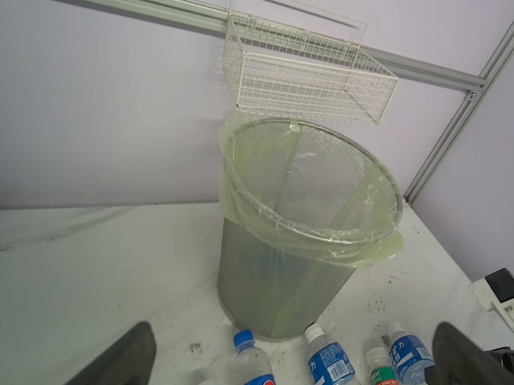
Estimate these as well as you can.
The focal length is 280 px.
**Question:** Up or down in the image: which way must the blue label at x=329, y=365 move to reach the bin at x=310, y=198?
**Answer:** Up.

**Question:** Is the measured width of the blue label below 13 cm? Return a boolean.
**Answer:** True

